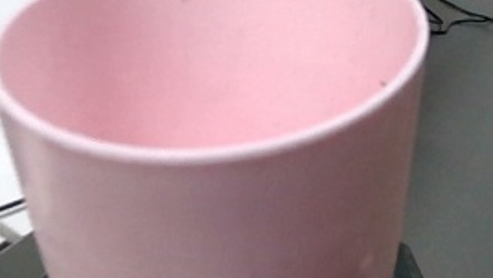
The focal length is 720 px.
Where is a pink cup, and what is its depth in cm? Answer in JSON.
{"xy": [210, 105], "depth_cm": 15.4}
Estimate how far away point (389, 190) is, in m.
0.10
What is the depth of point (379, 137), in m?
0.10
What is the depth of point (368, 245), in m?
0.11
